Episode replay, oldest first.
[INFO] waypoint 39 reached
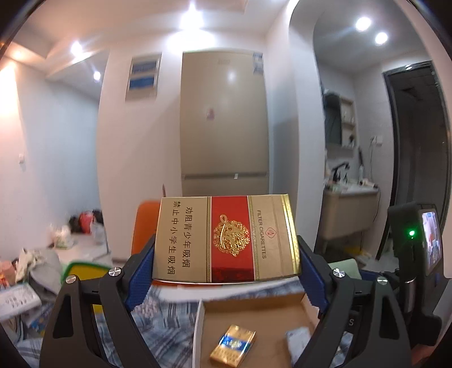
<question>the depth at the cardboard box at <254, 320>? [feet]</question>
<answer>0.9 feet, roughly.</answer>
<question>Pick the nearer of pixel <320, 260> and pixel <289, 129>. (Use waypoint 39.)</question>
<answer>Pixel <320, 260>, by the look of it.</answer>
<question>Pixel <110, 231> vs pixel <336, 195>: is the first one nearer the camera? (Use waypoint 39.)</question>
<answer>No</answer>
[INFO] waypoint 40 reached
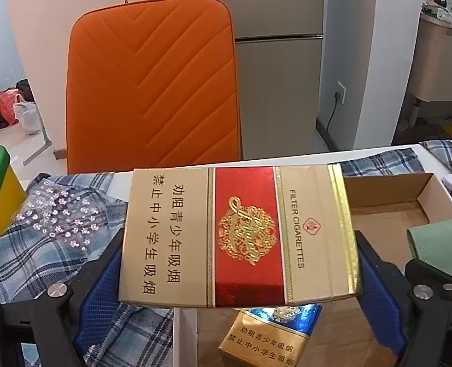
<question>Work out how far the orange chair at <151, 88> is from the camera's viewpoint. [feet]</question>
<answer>The camera is 1.5 feet from the orange chair at <151, 88>.</answer>
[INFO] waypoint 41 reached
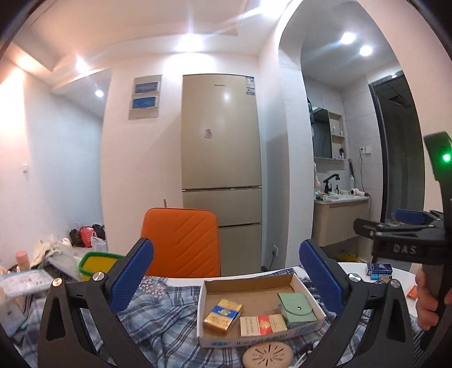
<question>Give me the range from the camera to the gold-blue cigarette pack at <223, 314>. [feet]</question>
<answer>1.0 feet from the camera.</answer>
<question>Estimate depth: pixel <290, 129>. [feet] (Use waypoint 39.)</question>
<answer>That's 4.0 feet.</answer>
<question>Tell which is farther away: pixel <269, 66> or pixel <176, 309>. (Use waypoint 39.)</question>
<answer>My answer is pixel <269, 66>.</answer>
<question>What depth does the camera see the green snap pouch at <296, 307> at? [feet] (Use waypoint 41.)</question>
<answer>The depth is 0.9 feet.</answer>
